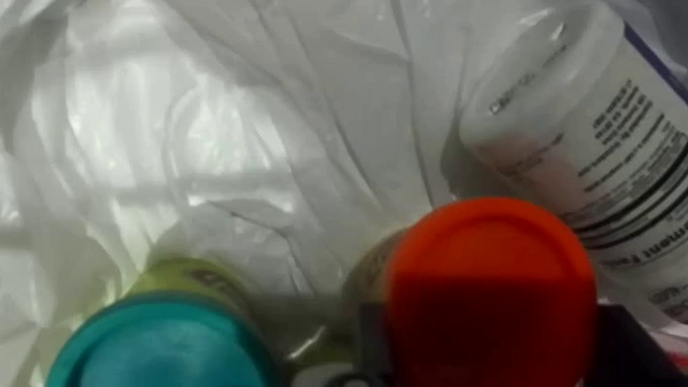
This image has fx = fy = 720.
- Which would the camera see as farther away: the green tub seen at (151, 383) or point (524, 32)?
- point (524, 32)
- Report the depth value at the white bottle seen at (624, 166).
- 16.2 centimetres
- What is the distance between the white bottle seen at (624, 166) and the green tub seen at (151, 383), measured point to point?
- 11.4 centimetres
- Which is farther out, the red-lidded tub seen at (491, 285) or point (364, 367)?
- the red-lidded tub seen at (491, 285)
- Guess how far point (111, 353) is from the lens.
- 15.1 centimetres
